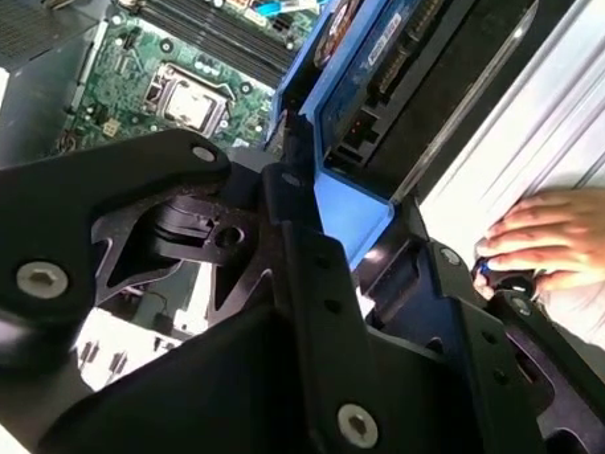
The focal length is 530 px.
<question>From the camera, how far is the disk at column 413, row 27 in meters? Tell me briefly.</question>
<answer>Maybe 0.123m.</answer>
<question>What's the distance from my viewpoint to the spot at pixel column 597, row 299 in meters? Tell me briefly.</question>
<answer>Around 0.849m.</answer>
<question>please estimate depth for the spot at pixel column 456, row 328
Give it in meters. Tell me briefly.</question>
<answer>Approximately 0.096m.</answer>
<question>Roughly how far is the spot at pixel column 422, row 388 from the disk at column 413, row 27 in the actual scene in meters? Tell me briefly.</question>
<answer>Somewhere around 0.084m.</answer>
<question>Would you say the spot at pixel column 486, row 174 sits under 0.9m away from the camera? Reply YES or NO.</question>
<answer>YES</answer>
<question>From the camera, how far is the spot at pixel column 556, row 253 in meters? Tell me briefly.</question>
<answer>Depth: 0.490m.</answer>
